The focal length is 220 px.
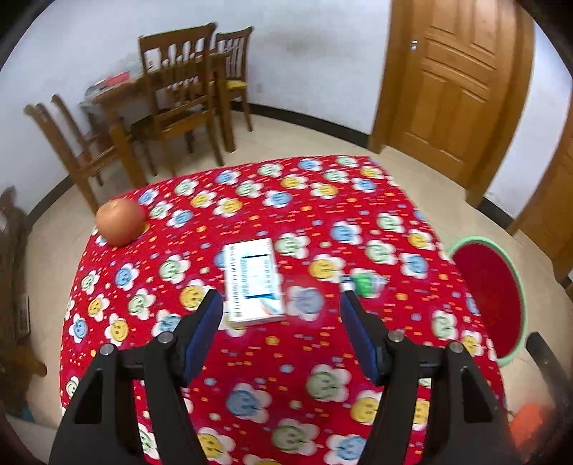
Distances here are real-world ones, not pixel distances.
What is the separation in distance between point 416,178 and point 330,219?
1420 millimetres

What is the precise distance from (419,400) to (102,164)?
1.39 meters

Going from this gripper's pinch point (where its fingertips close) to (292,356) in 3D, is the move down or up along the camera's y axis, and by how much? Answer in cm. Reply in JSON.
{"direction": "down", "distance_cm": 7.4}

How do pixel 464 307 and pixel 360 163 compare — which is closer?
pixel 464 307

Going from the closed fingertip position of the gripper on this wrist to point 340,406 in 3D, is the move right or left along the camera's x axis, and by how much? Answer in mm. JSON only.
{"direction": "right", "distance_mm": 50}

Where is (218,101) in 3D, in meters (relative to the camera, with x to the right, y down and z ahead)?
(-0.413, -0.854, 1.160)

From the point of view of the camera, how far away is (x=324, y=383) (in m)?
0.16

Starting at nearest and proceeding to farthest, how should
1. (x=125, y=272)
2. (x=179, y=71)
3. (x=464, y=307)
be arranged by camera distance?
1. (x=464, y=307)
2. (x=125, y=272)
3. (x=179, y=71)

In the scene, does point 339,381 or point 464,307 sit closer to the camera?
point 339,381

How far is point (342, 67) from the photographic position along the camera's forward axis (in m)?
1.20

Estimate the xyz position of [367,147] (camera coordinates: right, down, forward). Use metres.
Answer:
(0.649, -0.692, 1.528)

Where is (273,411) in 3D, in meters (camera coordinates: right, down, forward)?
(-0.009, 0.150, 0.146)

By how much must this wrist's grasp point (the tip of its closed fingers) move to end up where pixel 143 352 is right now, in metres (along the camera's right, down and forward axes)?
(-0.055, 0.011, -0.066)

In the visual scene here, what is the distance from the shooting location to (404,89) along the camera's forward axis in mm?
1187

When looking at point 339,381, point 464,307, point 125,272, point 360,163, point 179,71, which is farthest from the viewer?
point 179,71

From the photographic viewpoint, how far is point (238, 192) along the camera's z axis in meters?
0.32

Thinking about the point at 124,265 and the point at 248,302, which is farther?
the point at 124,265

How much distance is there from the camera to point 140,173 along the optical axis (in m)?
1.00

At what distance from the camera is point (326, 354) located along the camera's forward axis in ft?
0.59

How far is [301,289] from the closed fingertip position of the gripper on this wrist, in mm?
97

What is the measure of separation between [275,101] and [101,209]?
1.95m

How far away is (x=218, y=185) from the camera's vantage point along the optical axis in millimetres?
337

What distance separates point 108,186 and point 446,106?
2.66m

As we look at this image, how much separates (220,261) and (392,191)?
28.9cm

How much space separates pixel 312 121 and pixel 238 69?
75.6cm

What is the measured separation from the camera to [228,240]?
0.873ft

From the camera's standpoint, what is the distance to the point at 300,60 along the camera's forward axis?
4.358 ft
